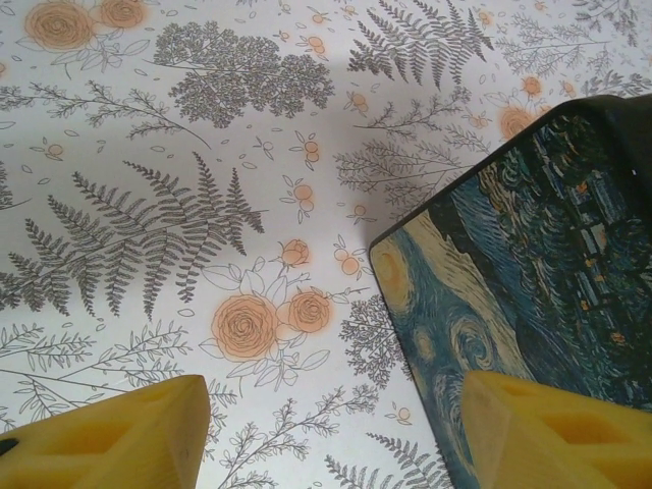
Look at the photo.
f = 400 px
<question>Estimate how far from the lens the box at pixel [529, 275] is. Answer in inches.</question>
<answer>Roughly 6.1 inches</answer>
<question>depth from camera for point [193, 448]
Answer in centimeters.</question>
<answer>Roughly 8.4 centimeters</answer>
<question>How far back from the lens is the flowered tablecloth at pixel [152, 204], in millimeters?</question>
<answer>Roughly 250 millimeters</answer>
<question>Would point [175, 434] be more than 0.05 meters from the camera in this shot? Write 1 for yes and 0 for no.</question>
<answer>1</answer>
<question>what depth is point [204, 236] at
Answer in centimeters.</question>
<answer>Roughly 25.3 centimeters</answer>
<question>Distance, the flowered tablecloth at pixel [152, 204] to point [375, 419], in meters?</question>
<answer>Roughly 0.196 meters</answer>
